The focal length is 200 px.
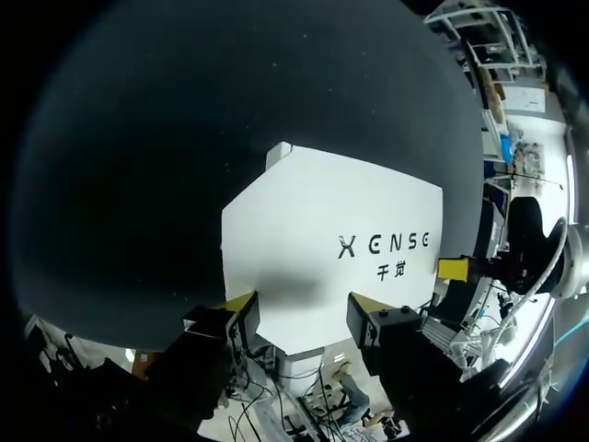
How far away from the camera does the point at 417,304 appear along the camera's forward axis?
0.641ft

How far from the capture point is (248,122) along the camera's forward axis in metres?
0.13

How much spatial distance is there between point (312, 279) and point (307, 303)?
0.060ft

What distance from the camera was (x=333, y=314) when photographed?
0.14m

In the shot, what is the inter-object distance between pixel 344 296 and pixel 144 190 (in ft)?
0.56

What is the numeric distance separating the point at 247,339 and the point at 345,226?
0.10 m

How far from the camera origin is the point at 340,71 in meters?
0.15

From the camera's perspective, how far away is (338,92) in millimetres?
152

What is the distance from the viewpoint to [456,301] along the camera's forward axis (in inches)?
32.62

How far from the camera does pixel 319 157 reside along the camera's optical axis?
11.7cm

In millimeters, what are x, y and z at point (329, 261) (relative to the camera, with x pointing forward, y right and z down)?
(130, 18, 23)

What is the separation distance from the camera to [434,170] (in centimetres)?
24.8

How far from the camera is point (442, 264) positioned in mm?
203

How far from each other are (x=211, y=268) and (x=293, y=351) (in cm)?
9.0

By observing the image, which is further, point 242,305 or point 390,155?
point 390,155

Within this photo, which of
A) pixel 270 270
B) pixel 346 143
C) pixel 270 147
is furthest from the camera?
pixel 346 143

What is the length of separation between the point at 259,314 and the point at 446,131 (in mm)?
409

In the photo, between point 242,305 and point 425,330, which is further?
point 425,330

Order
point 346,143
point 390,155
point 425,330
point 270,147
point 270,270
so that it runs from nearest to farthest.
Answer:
point 270,270 < point 270,147 < point 346,143 < point 390,155 < point 425,330

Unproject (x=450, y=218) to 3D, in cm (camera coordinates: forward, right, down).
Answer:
(30.3, 29.2, -1.8)

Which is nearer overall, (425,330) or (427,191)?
(427,191)

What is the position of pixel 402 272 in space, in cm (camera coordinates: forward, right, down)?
(16.9, 9.8, 4.4)

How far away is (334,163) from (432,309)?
4.416 feet
